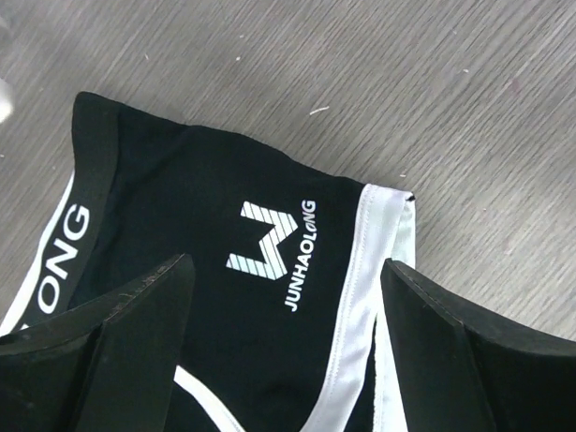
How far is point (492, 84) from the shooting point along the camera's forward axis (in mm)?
184

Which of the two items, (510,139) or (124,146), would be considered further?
(124,146)

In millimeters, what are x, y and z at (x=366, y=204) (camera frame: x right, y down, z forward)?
(36, -5, 186)

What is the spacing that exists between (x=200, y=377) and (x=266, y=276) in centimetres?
6.0

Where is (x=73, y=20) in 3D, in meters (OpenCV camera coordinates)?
(-0.120, -0.109, 0.226)

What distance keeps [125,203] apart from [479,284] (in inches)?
6.92

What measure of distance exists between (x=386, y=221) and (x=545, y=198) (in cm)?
7.1

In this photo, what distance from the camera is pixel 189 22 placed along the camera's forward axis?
0.698 feet

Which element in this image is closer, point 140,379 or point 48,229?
point 140,379

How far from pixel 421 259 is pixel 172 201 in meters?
0.124

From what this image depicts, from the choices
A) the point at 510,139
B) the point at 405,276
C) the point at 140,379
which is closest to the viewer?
the point at 140,379

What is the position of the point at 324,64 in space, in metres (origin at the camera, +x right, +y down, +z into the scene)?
(0.018, -0.074, 0.199)

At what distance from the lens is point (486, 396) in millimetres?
70

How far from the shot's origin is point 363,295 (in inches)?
7.27

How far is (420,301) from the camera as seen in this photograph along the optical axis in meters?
0.103

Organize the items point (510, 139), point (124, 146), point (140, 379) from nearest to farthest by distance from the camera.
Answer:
point (140, 379) → point (510, 139) → point (124, 146)

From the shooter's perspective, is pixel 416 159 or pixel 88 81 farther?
pixel 88 81

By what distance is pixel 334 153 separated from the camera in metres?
0.196

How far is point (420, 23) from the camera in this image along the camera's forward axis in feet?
0.627

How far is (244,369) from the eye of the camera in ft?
0.637

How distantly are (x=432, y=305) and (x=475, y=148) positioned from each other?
0.114 m

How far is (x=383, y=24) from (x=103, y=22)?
151mm

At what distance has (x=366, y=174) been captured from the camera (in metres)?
0.193
